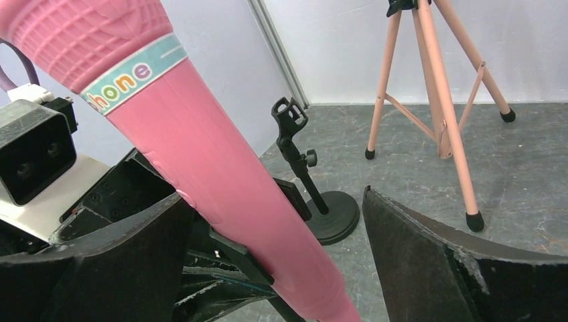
Measured from the camera, the spot at (x=371, y=304) is 37.7 centimetres away.
As far as I can tell, the spot at (x=14, y=230) is 18.5 centimetres from the camera.
The z-distance from the camera to the spot at (x=179, y=265) is 12.5 centimetres.
